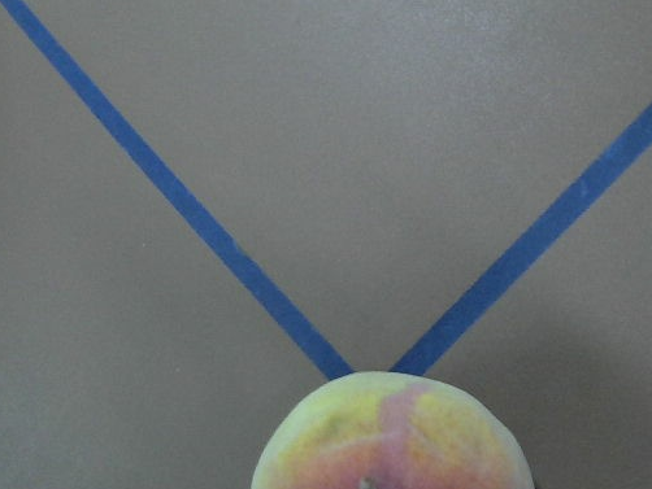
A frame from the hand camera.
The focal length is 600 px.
### How far is the surface at (487, 215) from me, looking through this camera? Reply in plain English.
Maybe 21.5 cm.

### What depth would a depth sensor at the camera report for the blue tape crossing near (409, 358)? Reply in plain English.
The depth is 21.7 cm.

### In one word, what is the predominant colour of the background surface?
Grey

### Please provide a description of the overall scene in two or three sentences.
A rounded fruit resembling a peach is partly visible at the bottom edge of the photograph, resting on a plain grey surface. Two strips of blue tape extend diagonally from behind the fruit towards the upper left and the right, forming a V shape. The remainder of the surface is empty.

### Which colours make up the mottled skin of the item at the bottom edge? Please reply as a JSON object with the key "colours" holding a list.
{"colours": ["yellow", "pink"]}

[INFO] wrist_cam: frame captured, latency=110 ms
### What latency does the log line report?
110 ms

### In this picture, how far from the camera is the surface at (46, 175)? Reply in plain English.
Around 29.8 cm.

